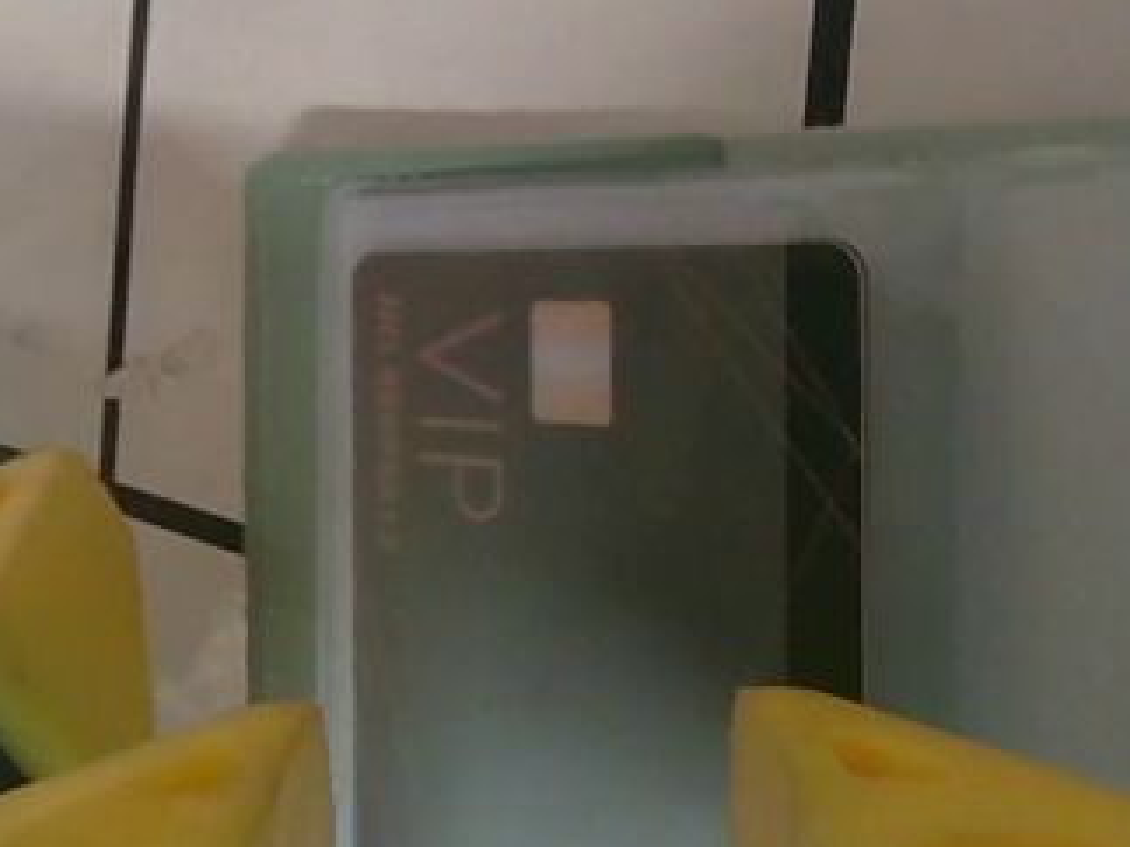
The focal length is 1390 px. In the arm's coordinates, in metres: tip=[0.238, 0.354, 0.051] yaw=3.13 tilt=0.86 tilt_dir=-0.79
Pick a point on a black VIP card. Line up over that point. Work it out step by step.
Black VIP card: at (610, 439)
Going straight down, the gripper lands at: (783, 681)
Gap right in the image ≈ -0.018 m
Gap up in the image ≈ 0.021 m
Image right, in the arm's axes = (cos(yaw), sin(yaw)) = (cos(3.13), sin(3.13)) = (-1.000, 0.012)
Image up, in the arm's axes = (-sin(yaw), cos(yaw)) = (-0.012, -1.000)
Move = gap right * image right + gap up * image up = -0.018 * (-1.000, 0.012) + 0.021 * (-0.012, -1.000) = (0.018, -0.021) m
Goal = tip + move = (0.238, 0.354) + (0.018, -0.021) = (0.256, 0.333) m
Length of the move = sqrt(0.018^2 + (-0.021)^2) = 0.028 m
Lined up to begin with (within 0.02 m)? 0.028 >= 0.02, so no
